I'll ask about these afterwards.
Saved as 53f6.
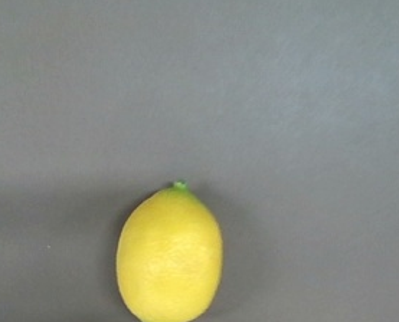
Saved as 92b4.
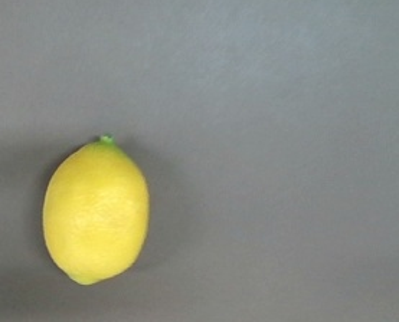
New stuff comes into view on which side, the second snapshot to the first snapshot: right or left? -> left
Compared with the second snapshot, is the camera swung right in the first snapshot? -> no
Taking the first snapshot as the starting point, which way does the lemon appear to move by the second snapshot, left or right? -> left
